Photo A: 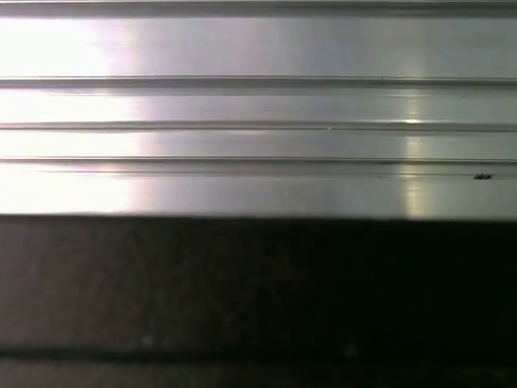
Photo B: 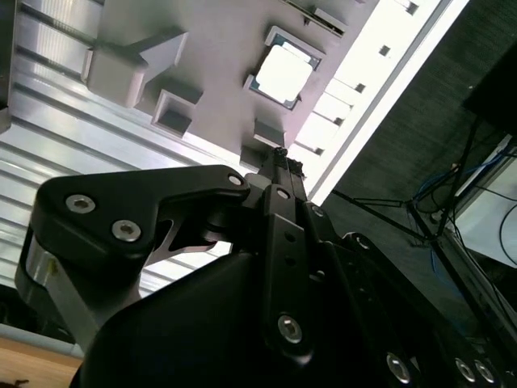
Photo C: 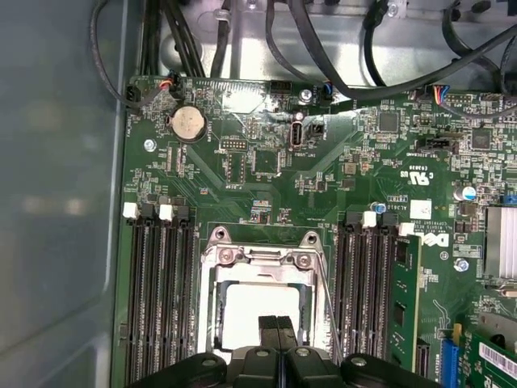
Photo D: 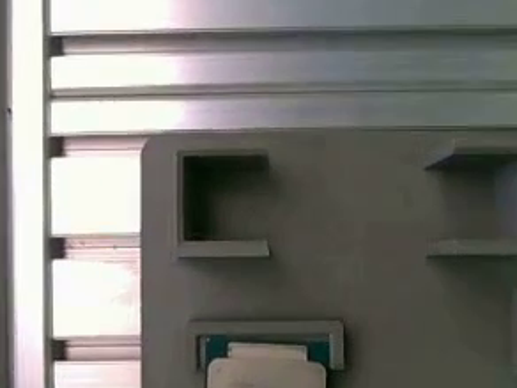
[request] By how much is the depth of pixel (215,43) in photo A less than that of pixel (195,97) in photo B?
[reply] 9.9 centimetres
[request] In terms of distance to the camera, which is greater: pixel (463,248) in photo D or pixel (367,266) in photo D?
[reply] Pixel (367,266) in photo D
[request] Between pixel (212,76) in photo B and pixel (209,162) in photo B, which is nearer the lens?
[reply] Pixel (212,76) in photo B
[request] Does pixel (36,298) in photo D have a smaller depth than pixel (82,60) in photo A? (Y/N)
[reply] N
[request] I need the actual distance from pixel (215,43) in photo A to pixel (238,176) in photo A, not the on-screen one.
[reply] 6.7 centimetres
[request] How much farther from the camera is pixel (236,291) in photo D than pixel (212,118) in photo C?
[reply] 6.8 centimetres
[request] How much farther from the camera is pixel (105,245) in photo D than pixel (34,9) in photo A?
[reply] 6.6 centimetres
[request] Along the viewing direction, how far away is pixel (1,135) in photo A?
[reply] 20.8 centimetres
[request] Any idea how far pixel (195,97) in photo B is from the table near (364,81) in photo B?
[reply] 16.9 centimetres
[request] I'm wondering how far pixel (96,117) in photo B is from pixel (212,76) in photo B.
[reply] 14.0 centimetres
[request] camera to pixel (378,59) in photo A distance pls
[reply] 20.6 centimetres
